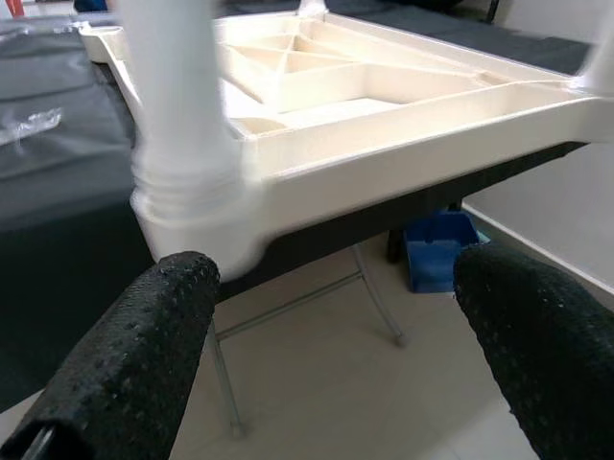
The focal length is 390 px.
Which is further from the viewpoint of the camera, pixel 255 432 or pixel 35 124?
pixel 255 432

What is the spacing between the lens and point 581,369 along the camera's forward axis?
0.061m

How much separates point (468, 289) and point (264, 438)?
33.51 inches

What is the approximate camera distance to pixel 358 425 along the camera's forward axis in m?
0.831

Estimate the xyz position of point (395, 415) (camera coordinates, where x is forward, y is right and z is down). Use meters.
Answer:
(0.845, 0.189, 0.411)

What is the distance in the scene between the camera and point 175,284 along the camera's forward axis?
0.256ft

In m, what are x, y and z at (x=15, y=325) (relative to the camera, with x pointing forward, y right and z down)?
(0.219, -0.167, 0.055)

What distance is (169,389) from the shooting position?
0.068 metres

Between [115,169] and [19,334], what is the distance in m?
0.114

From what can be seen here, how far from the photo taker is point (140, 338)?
0.064 metres

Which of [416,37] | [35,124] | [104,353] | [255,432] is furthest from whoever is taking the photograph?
[255,432]

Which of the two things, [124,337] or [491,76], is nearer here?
[124,337]

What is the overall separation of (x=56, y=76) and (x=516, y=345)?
0.529m

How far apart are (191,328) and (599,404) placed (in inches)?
2.87

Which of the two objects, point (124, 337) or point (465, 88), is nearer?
point (124, 337)

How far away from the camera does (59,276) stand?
0.223 m

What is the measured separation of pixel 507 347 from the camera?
78 millimetres

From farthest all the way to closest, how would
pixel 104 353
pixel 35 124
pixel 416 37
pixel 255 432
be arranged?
1. pixel 255 432
2. pixel 416 37
3. pixel 35 124
4. pixel 104 353

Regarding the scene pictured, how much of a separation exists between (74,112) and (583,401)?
1.318ft

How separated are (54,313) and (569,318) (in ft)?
0.841

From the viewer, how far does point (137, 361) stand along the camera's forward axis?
0.201 feet

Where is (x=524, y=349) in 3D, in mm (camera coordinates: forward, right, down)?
(73, 41, 23)

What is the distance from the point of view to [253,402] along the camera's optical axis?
0.869m
